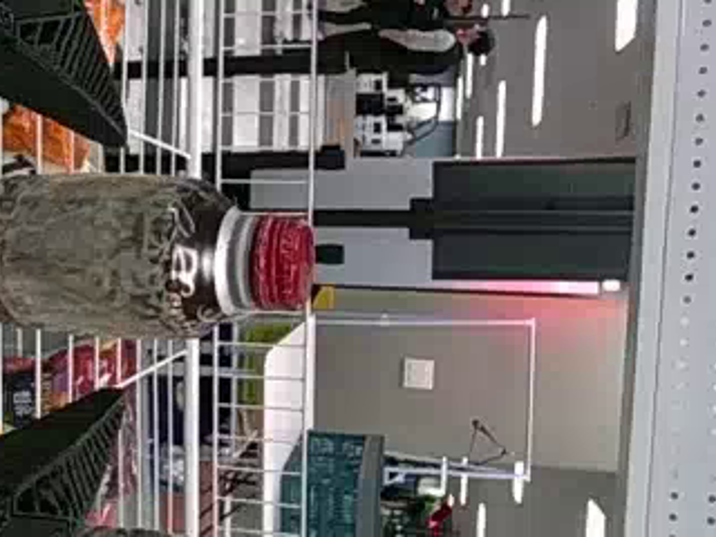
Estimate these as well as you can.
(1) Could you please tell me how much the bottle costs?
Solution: Sorry, the photo can't tell.
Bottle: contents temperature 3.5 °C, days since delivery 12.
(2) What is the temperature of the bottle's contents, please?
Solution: The bottle's contents are at 3.5 °C.
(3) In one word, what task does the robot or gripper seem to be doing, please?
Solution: Shelving
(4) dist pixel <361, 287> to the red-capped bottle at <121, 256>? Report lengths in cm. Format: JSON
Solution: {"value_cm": 198}
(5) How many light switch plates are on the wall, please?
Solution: Just one.
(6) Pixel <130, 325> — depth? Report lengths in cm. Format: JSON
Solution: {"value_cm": 16}
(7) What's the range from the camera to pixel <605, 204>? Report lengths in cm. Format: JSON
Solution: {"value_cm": 130}
